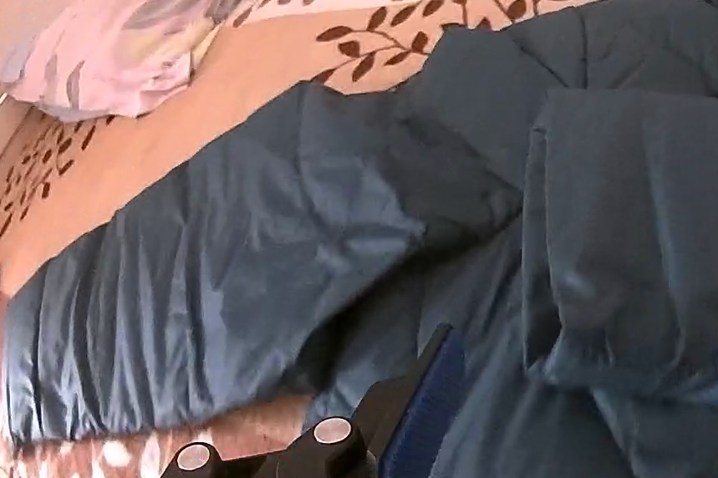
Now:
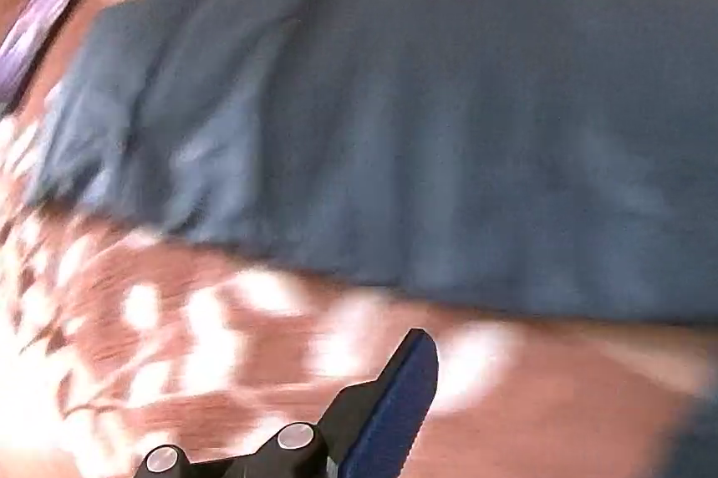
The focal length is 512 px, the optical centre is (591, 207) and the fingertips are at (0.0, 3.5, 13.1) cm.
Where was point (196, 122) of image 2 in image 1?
[60, 365]
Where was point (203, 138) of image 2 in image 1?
[65, 374]
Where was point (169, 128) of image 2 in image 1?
[51, 375]
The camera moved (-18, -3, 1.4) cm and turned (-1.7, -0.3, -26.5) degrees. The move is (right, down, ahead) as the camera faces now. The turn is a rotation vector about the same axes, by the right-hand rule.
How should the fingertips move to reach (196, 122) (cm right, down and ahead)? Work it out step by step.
Same point in image 1: (60, 365)
Lens distortion: too large to triangulate
Depth ≈ 15.7 cm
Right of the camera ≈ -15.8 cm
Down from the camera ≈ -3.4 cm
Offset = (right, down, depth) - fingertips = (-15.8, -3.4, 15.7) - (0.0, 3.5, 13.1) = (-15.8, -6.9, 2.6) cm
Between the fingers? no
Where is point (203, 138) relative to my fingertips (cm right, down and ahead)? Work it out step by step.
Same point in image 1: (65, 374)
Lens distortion: too large to triangulate
Depth ≈ 15.5 cm
Right of the camera ≈ -15.1 cm
Down from the camera ≈ -2.7 cm
Offset = (right, down, depth) - fingertips = (-15.1, -2.7, 15.5) - (0.0, 3.5, 13.1) = (-15.1, -6.2, 2.4) cm
Between the fingers? no
